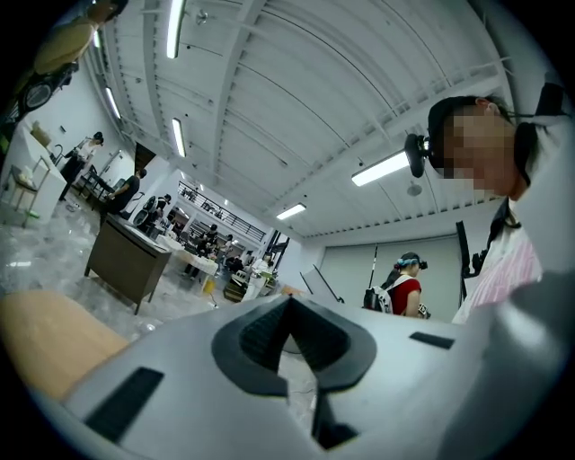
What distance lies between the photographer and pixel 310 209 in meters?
3.081

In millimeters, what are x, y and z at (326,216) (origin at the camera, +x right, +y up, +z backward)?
(925, 304, -3081)

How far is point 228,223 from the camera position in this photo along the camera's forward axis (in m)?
5.417

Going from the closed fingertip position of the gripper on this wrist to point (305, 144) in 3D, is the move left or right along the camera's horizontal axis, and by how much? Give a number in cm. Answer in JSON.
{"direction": "right", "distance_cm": 24.8}

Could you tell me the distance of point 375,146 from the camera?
1.182 m

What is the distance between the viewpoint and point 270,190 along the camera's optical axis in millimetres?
2937

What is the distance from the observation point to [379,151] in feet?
4.282

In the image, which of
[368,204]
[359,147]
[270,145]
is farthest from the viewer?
[368,204]

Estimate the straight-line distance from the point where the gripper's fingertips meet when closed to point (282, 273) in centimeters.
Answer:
478.9

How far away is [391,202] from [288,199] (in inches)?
76.58

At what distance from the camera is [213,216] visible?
5277 mm

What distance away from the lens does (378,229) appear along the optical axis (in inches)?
99.40

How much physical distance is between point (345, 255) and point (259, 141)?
303.3 centimetres

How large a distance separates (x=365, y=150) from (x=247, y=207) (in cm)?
333.5

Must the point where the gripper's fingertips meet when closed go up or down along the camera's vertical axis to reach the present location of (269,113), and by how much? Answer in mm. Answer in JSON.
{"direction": "up", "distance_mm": 1524}

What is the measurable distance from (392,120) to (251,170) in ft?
7.895

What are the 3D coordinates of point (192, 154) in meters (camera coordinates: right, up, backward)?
(-2.324, 1.854, -2.690)

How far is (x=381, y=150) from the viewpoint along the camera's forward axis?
1.287 m

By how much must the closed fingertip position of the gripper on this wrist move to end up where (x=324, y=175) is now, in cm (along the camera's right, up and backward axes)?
(54.4, 84.8, -174.9)

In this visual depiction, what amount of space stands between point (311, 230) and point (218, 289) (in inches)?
120.23

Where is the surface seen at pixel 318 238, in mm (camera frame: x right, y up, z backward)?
(966, -265, -4078)

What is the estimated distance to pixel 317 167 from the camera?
1936 mm

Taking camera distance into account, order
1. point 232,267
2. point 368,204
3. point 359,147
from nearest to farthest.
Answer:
1. point 359,147
2. point 368,204
3. point 232,267

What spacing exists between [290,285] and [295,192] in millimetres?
2807

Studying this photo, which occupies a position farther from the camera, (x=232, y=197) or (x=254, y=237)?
(x=254, y=237)

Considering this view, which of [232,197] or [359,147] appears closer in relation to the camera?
[359,147]

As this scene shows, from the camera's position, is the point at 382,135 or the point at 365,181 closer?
the point at 382,135
